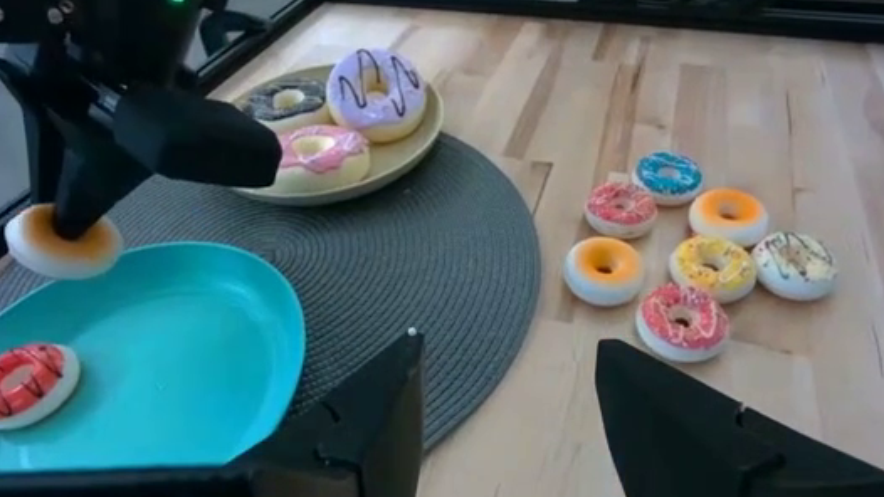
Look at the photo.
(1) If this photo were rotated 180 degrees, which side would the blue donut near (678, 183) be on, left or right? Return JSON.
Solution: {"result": "left"}
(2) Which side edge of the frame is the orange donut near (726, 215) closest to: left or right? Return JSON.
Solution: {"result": "right"}
